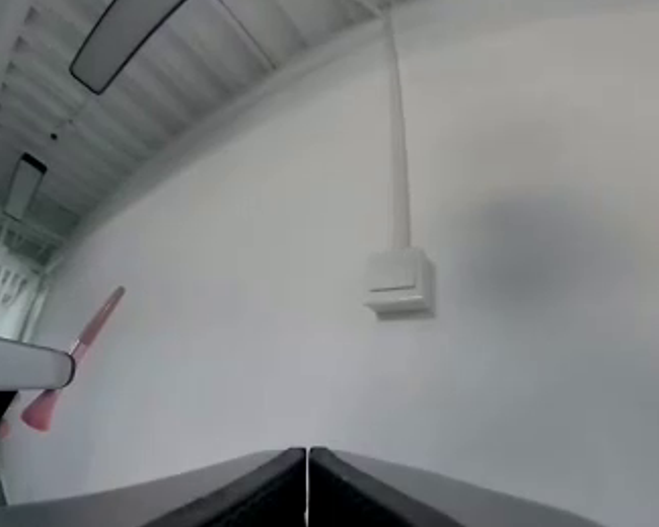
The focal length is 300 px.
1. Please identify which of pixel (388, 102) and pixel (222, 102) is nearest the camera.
pixel (388, 102)
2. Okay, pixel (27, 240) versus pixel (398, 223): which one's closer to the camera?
I'd say pixel (398, 223).
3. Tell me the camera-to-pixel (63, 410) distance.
That's 95.6 cm.
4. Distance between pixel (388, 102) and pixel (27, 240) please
They're about 420.4 cm apart.
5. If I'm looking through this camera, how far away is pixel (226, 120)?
Looks like 128.9 cm.
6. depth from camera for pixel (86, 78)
Close to 100.2 cm.
